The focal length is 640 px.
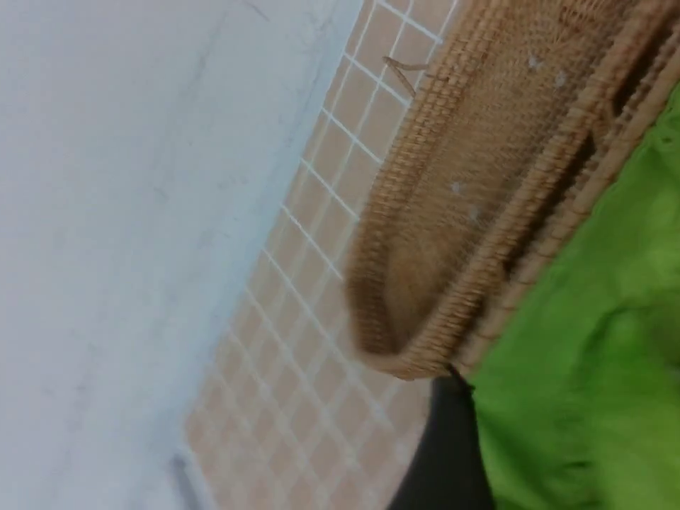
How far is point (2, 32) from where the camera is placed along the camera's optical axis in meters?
0.41

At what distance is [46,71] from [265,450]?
34.4cm

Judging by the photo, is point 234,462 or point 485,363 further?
point 234,462

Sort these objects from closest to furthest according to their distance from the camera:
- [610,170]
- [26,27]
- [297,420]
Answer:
[610,170] → [26,27] → [297,420]

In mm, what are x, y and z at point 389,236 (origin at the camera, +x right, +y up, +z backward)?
(30, 12, -392)

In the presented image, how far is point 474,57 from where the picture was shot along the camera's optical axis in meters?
0.34

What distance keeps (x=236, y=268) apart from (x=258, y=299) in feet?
0.13

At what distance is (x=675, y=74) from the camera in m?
0.18

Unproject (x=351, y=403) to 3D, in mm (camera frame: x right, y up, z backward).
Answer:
(9, -112, -481)

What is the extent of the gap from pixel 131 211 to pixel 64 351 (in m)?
0.15

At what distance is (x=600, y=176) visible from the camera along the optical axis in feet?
0.66

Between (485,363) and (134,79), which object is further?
(134,79)

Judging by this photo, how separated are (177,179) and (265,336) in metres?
0.16

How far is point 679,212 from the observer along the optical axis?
204 mm

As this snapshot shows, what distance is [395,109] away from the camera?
1.549 feet

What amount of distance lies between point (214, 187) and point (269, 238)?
7.1 cm

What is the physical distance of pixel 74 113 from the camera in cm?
46.4

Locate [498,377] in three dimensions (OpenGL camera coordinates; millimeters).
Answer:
(64, -49, -253)

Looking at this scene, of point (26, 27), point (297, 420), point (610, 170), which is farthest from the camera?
point (297, 420)

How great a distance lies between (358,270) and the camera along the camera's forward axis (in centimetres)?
39.8

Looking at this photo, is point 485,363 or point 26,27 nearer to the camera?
point 485,363

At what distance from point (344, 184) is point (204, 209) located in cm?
13.1

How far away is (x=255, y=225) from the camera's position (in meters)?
0.60
